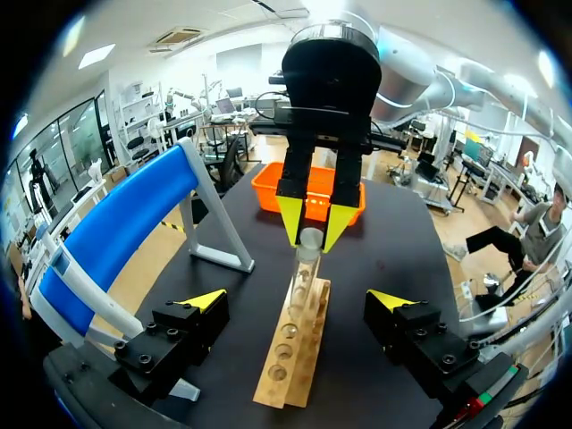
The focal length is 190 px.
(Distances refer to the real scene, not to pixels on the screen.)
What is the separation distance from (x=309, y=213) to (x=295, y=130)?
1.168 ft

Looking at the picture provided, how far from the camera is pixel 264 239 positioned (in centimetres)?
44.9

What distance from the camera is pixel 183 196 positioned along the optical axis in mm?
225

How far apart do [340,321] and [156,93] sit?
533.4 cm

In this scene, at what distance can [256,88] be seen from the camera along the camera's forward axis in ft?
14.38

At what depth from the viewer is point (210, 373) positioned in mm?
217

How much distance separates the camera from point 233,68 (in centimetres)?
400.2

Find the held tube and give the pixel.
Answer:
(302, 268)

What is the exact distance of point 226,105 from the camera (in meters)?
1.79

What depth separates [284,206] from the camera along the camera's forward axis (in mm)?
136

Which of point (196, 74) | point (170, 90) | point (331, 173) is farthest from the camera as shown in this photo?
point (196, 74)

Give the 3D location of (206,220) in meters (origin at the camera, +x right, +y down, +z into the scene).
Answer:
(-0.252, -0.010, 0.498)

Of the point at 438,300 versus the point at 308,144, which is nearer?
the point at 308,144

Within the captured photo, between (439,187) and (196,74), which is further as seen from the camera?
(196,74)

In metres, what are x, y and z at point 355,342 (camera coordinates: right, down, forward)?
(0.104, 0.206, 0.270)

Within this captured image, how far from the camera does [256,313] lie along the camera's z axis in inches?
12.33

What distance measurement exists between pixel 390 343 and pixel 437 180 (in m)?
2.44

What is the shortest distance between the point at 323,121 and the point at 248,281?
0.32m
